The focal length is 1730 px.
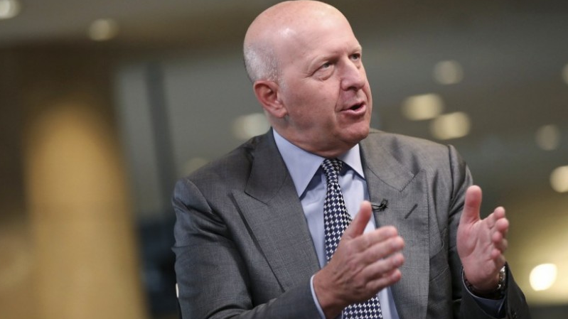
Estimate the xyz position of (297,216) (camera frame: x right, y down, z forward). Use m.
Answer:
(0.04, 0.15, 4.71)

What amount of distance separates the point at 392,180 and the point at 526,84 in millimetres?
3194

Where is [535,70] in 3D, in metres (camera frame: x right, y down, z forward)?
(1.15, -0.41, 7.91)

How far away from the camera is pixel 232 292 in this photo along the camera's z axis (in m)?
4.52

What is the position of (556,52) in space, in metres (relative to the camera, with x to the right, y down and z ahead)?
(1.24, -0.49, 7.87)

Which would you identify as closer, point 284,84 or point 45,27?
point 284,84

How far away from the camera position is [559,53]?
786 cm

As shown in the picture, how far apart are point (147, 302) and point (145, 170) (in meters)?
0.67

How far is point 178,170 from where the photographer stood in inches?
347

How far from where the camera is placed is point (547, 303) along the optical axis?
7.81 meters

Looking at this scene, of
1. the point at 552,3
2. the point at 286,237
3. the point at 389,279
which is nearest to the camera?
the point at 389,279

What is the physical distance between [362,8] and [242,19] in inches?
26.1

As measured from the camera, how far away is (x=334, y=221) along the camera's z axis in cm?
468

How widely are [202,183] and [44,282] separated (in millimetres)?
4040

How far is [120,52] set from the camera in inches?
351

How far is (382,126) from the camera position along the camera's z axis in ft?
27.1

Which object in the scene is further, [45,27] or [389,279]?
[45,27]

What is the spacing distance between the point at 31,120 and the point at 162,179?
2.41ft

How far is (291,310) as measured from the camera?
13.6ft

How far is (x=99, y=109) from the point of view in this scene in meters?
8.90

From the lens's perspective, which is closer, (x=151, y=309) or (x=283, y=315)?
(x=283, y=315)

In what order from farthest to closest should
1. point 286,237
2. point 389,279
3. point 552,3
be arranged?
point 552,3 > point 286,237 > point 389,279

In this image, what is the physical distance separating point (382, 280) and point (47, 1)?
5.19 metres
